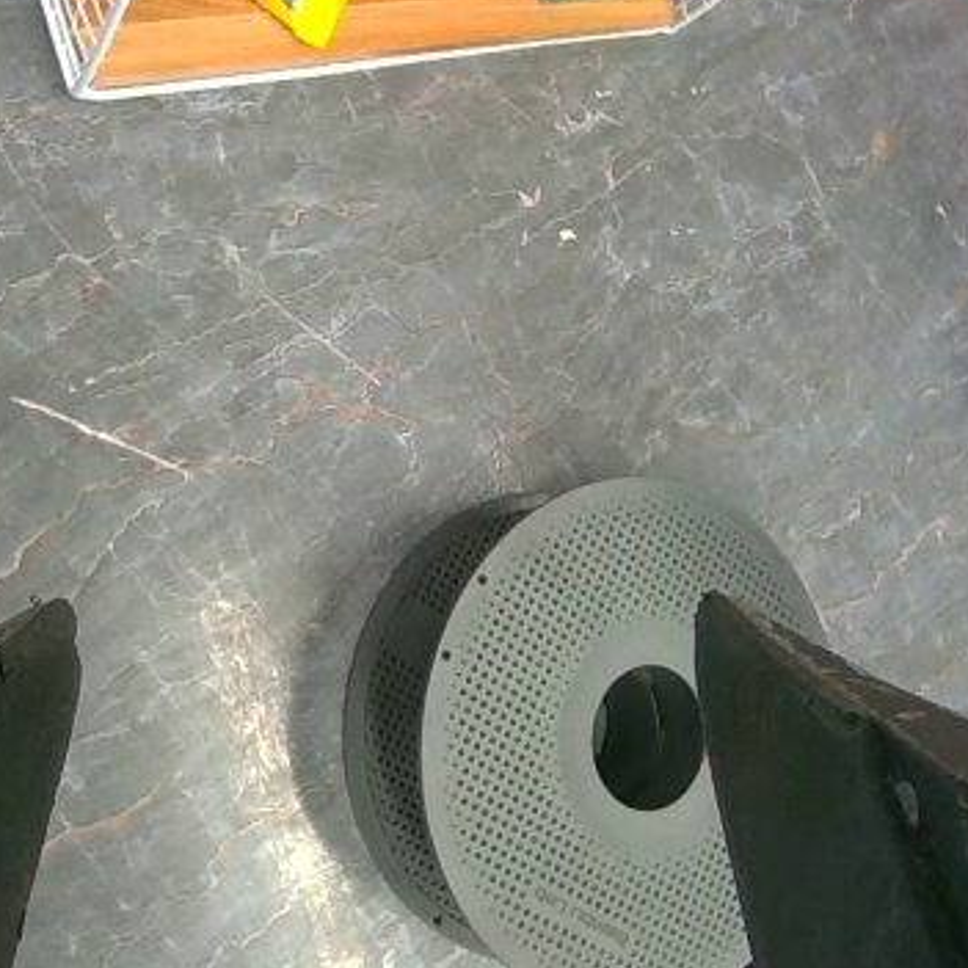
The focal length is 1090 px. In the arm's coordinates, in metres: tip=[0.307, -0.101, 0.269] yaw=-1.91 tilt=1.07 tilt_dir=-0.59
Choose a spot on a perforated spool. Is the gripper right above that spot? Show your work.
Perforated spool: pixel (605, 900)
Where the gripper would land: (78, 644)
Offset right in the image ≈ 0.180 m
Offset up in the image ≈ -0.093 m
Image right, in the arm's axes = (cos(yaw), sin(yaw)) = (cos(-1.91), sin(-1.91)) = (-0.333, -0.943)
Image up, in the arm's axes = (-sin(yaw), cos(yaw)) = (0.943, -0.333)
Move = offset right × image right + offset up × image up = 0.180 × (-0.333, -0.943) + (-0.093) × (0.943, -0.333) = (-0.148, -0.139) m
Goal = tip + move = (0.307, -0.101) + (-0.148, -0.139) = (0.159, -0.240) m
Length of the move = √((-0.148)² + (-0.139)²) = 0.203 m
Lined up (within 0.02 m)? 0.203 ≥ 0.02, so no
